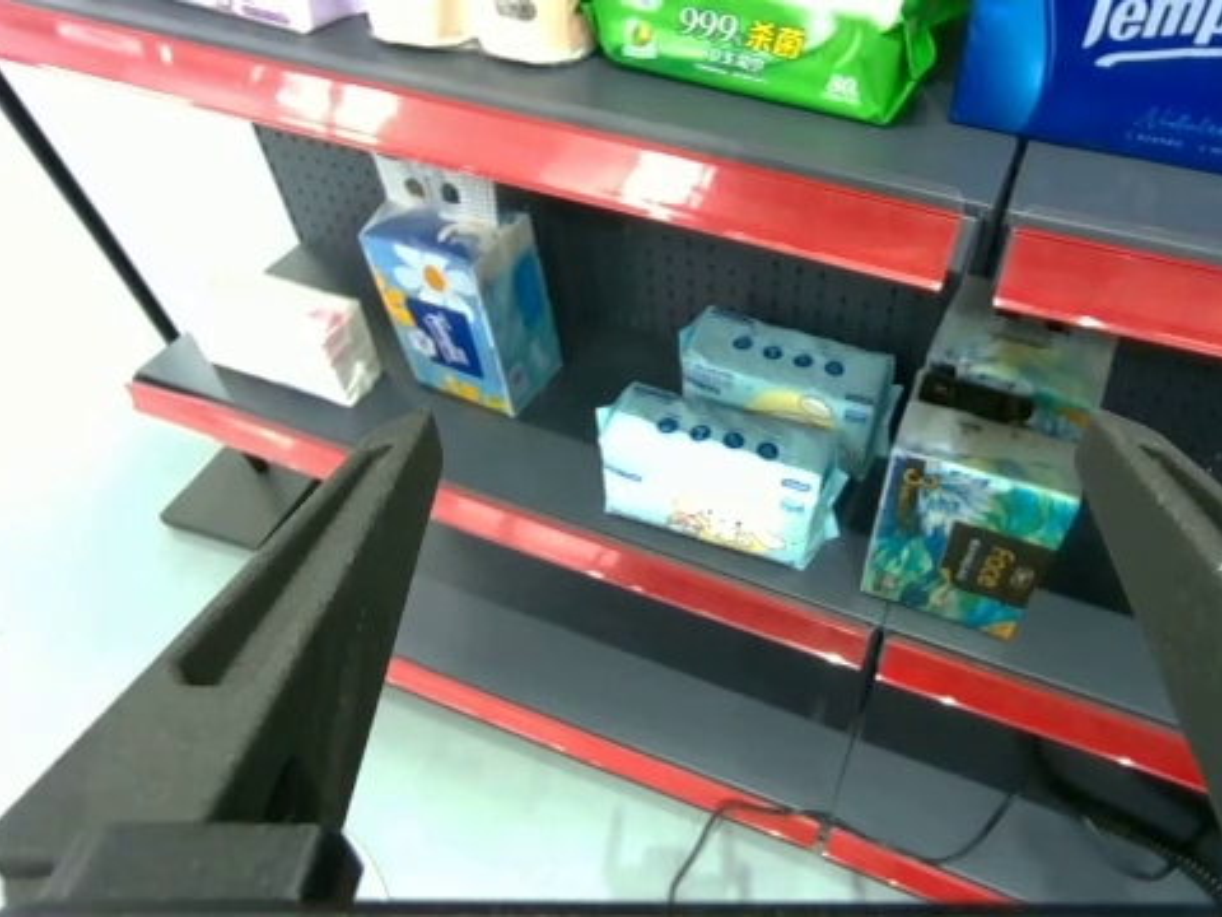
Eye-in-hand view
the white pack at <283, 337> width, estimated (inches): 4.3
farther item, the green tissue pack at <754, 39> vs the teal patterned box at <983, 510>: teal patterned box
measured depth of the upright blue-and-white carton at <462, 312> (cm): 76.5
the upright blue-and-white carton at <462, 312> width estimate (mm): 156
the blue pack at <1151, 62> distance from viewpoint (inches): 15.9
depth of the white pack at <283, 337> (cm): 82.6
